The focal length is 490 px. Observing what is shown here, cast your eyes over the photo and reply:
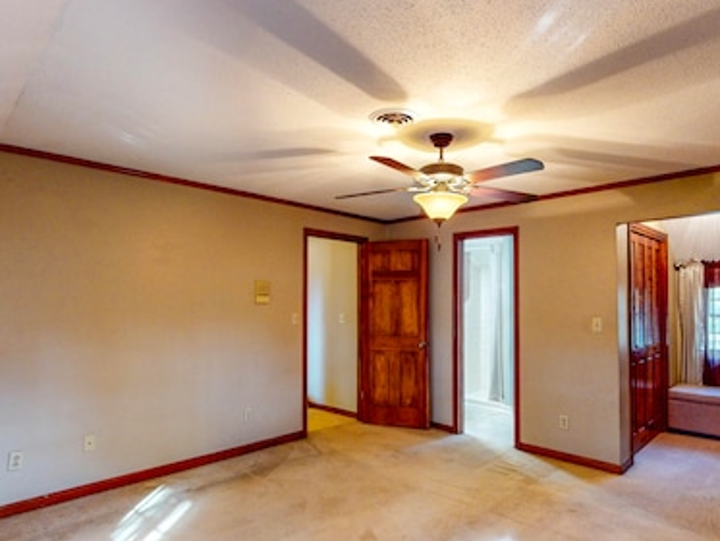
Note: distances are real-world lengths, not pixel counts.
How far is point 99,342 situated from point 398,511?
2.48 meters

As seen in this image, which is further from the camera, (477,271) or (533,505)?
(477,271)

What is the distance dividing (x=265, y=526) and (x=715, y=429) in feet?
15.0

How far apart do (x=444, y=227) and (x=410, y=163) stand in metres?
1.93

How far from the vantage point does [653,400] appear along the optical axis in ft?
15.7

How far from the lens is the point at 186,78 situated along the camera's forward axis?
226 cm

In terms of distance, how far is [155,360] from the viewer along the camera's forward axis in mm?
3961

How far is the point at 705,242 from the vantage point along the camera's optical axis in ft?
17.8

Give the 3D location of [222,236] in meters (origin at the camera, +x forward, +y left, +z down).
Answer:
(4.43, 1.21, -0.29)

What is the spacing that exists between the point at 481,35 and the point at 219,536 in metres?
2.98

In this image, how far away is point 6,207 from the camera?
3329mm

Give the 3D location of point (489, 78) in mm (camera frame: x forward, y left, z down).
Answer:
(2146, -578, -844)

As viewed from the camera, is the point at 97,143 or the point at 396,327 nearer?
the point at 97,143

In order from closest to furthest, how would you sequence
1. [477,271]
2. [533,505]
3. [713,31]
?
[713,31], [533,505], [477,271]

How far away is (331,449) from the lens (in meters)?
4.53

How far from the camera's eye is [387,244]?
5.56 m

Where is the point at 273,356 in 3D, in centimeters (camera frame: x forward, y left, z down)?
(476, 83, 85)

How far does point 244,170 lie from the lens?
3792mm

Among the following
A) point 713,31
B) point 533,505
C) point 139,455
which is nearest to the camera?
point 713,31

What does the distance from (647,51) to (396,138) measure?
1382mm

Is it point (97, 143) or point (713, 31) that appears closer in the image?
point (713, 31)

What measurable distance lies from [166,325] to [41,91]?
2.05 m

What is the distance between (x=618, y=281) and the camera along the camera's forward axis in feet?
12.9
